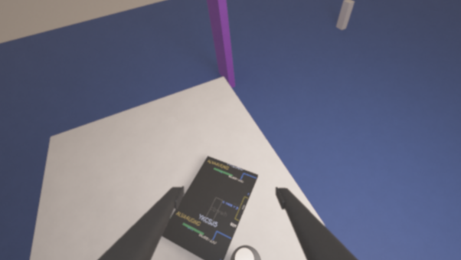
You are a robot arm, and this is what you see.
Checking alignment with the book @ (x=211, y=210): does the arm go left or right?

Left

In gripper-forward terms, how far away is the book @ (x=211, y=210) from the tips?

0.360 meters

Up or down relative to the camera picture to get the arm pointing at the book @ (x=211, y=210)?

Down

